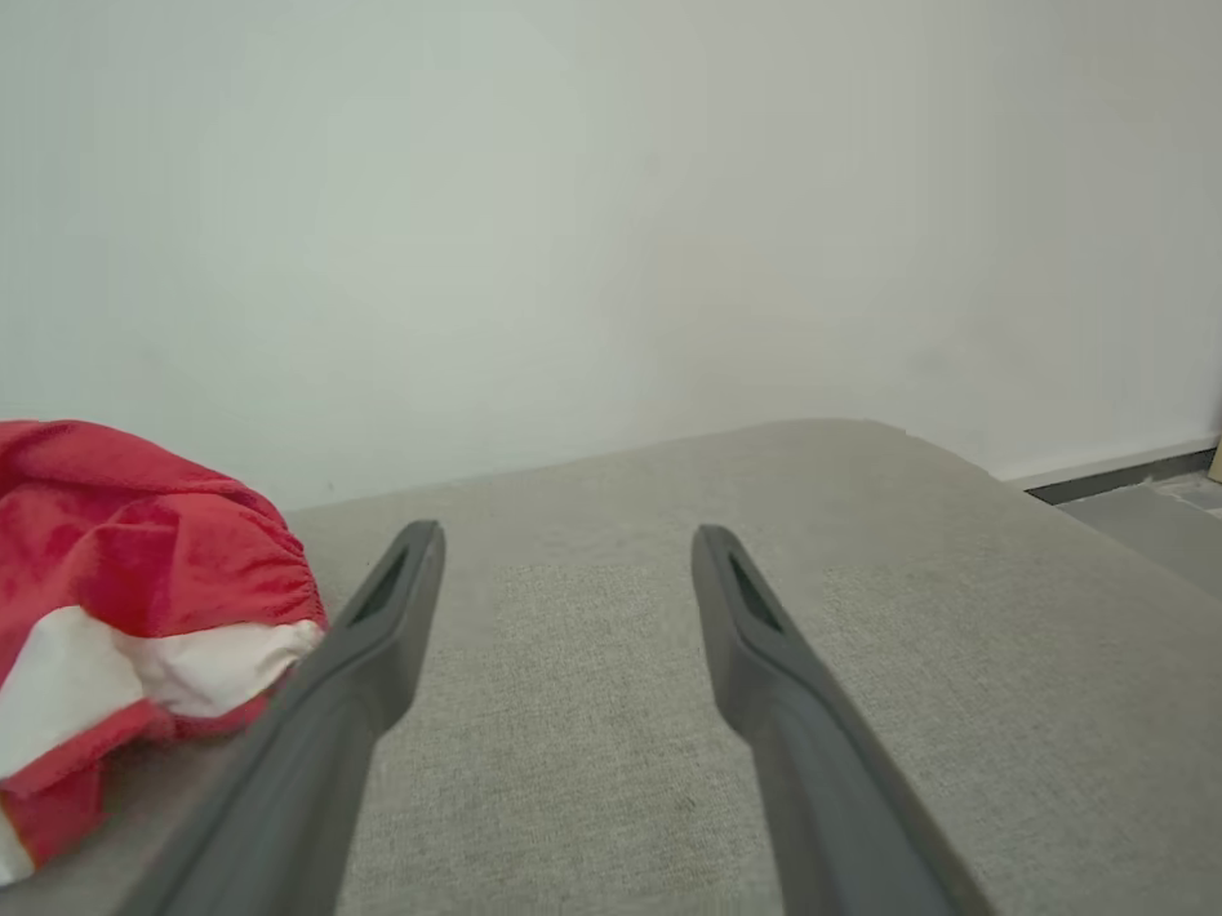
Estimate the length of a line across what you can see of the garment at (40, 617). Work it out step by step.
Physical span ≈ 16.3 cm
Endpoints: (34, 868), (46, 423)
Apparent span = √((46 − 34)² + (868 − 423)²) = 445 px
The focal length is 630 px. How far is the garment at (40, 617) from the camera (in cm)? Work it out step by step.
Distance = focal length × physical span ÷ apparent span = 630 × 16.3 ÷ 445 = 23.1 cm
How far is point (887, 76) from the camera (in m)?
0.66
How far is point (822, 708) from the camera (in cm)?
7.4
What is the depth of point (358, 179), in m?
0.61
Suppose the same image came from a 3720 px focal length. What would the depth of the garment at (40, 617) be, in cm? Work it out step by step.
Distance = focal length × physical span ÷ apparent span = 3720 × 16.3 ÷ 445 = 136.3 cm
